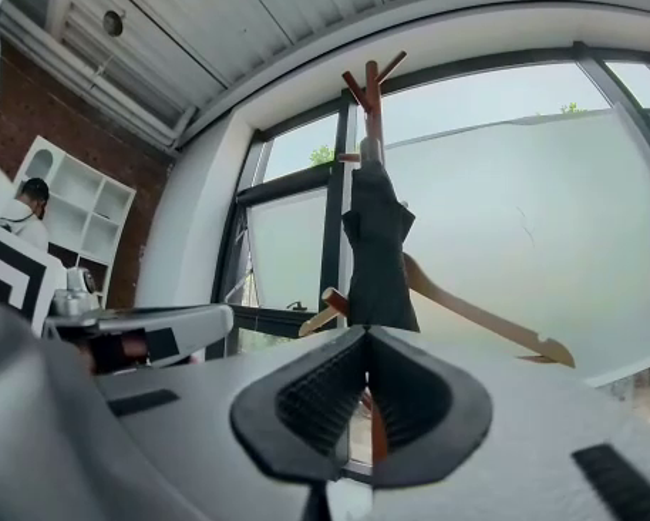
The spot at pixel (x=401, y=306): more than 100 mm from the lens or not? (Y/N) Y.
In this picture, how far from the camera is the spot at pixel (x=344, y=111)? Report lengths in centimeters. ~116.5 cm.
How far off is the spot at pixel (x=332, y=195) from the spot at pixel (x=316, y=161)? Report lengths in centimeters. ~48.3 cm.
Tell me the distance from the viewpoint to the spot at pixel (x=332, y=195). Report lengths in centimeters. ~107.0 cm.
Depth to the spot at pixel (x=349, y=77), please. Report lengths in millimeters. ~312 mm.
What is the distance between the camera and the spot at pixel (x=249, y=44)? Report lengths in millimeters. ~1150 mm.
